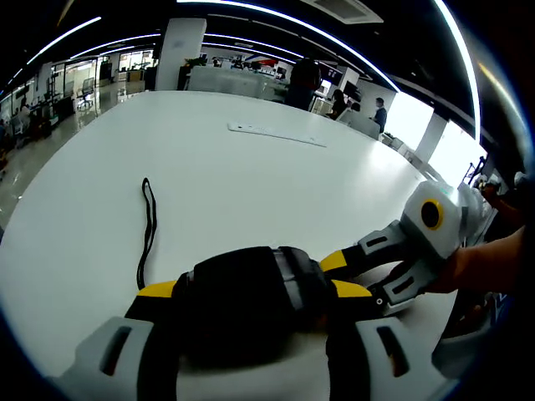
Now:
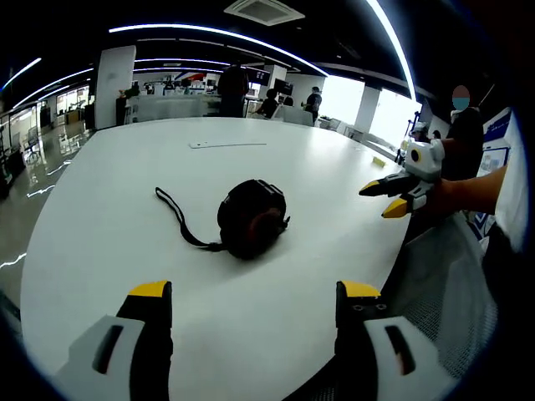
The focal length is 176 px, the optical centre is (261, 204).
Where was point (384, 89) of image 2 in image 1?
[451, 121]
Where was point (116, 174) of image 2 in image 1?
[122, 144]
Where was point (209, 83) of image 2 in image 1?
[279, 70]
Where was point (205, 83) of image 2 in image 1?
[275, 70]
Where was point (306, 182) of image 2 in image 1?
[365, 218]
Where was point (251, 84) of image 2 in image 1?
[321, 81]
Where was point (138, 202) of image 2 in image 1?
[119, 192]
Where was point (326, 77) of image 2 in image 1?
[397, 92]
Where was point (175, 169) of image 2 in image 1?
[191, 153]
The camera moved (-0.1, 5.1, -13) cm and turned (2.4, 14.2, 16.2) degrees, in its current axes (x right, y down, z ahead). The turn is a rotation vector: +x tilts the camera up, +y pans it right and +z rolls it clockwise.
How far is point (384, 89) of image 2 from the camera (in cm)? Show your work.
In image 1: (451, 121)
Lens distortion: too large to triangulate
Estimated depth ≈ 365.3 cm
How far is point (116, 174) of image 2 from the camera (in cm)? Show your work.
In image 1: (122, 144)
Lens distortion: too large to triangulate
Estimated depth ≈ 30.4 cm
